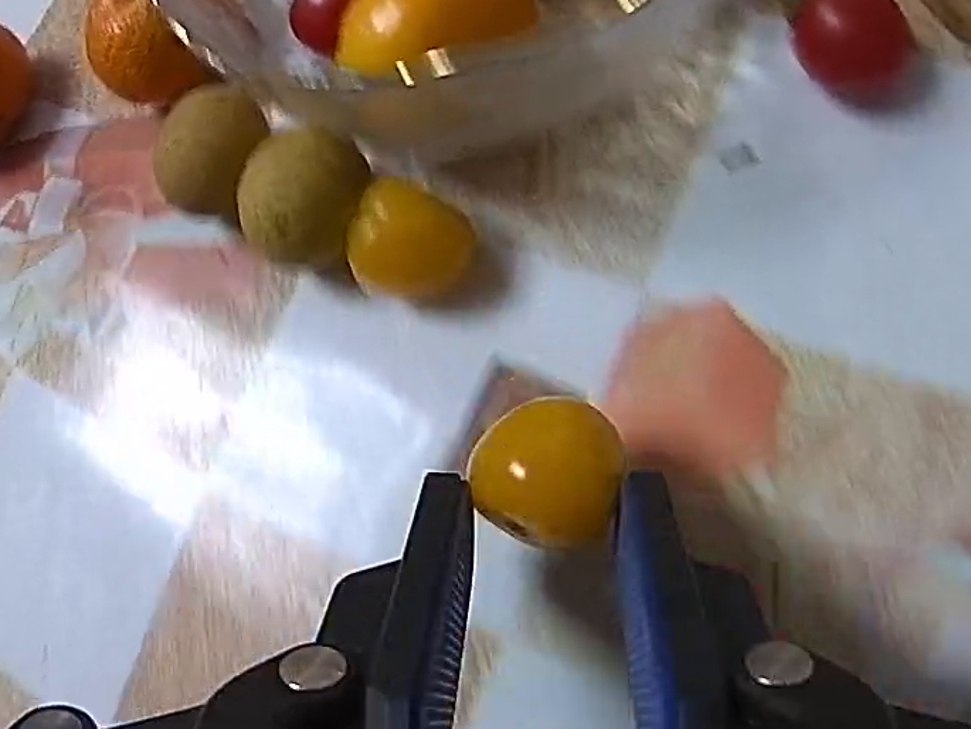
Query: If the picture loses rows of pixels from its top, does the red cherry tomato seen at (846, 33) outlast the yellow tomato seen at (547, 463)?
Result: no
Query: To touch the yellow tomato seen at (547, 463) and then the red cherry tomato seen at (846, 33), should the gripper travel to the right or left?
Result: right
Query: After releasing the red cherry tomato seen at (846, 33), which way in the camera image should the wrist move to get to the yellow tomato seen at (547, 463), left or right?
Result: left
